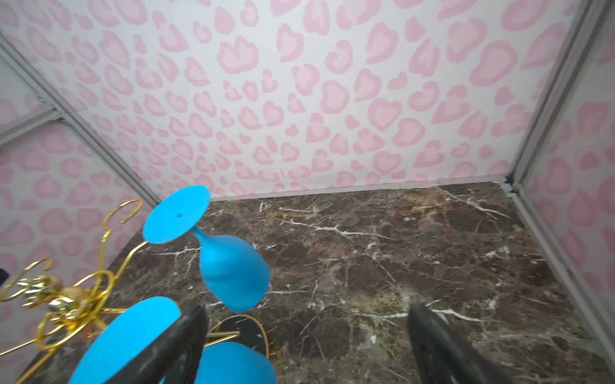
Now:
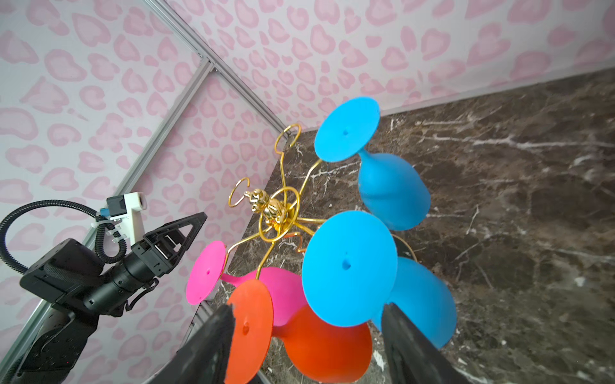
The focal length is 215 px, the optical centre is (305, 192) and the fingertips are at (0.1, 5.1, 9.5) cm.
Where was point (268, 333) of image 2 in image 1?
out of view
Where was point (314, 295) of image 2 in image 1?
out of view
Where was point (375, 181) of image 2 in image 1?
[214, 263]
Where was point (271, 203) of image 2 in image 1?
[65, 292]
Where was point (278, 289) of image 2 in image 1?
out of view
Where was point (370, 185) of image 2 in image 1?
[209, 266]
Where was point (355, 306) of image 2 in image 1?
out of view
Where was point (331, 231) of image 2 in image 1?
[122, 325]
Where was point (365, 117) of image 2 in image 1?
[199, 204]
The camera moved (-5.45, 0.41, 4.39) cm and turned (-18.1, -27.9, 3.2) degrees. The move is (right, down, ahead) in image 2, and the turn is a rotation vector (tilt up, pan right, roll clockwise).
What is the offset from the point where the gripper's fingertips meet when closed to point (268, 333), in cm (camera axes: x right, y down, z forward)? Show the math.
Same point in image 1: out of view, so can't triangulate
Depth by eye ≈ 18.1 cm
Right of the camera ≈ -3.1 cm
Down from the camera ≈ 11.0 cm
From the fingertips = (right, down, depth) − fingertips = (-3.1, 11.0, 18.1) − (0.1, 5.1, 9.5) = (-3.2, 5.9, 8.6) cm
Between the fingers? no
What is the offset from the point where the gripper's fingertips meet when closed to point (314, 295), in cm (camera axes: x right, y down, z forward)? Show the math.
Same point in image 1: out of view, so can't triangulate
Depth by eye ≈ 15.9 cm
Right of the camera ≈ 0.7 cm
Down from the camera ≈ 7.1 cm
From the fingertips = (right, down, depth) − fingertips = (0.7, 7.1, 15.9) − (0.1, 5.1, 9.5) = (0.6, 2.0, 6.4) cm
Between the fingers? no
